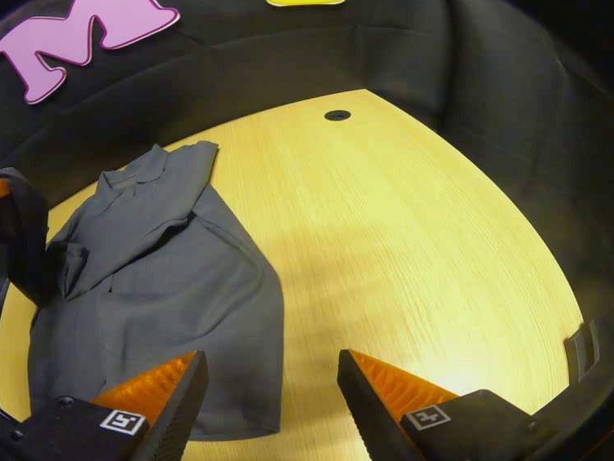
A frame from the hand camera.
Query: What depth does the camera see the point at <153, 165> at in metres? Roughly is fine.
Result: Approx. 0.50 m.
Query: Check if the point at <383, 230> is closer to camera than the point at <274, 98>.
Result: Yes.
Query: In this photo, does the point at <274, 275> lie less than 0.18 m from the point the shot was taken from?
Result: No.
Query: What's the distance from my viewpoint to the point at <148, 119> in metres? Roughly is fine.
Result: Approx. 0.46 m.
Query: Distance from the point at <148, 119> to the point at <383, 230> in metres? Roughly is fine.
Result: Approx. 0.54 m.
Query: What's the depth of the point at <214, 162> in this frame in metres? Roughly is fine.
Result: Approx. 0.47 m.
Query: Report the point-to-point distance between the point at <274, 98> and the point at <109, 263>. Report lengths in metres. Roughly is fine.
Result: Approx. 0.53 m.
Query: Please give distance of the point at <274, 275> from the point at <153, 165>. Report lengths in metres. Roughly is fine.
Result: Approx. 0.44 m.
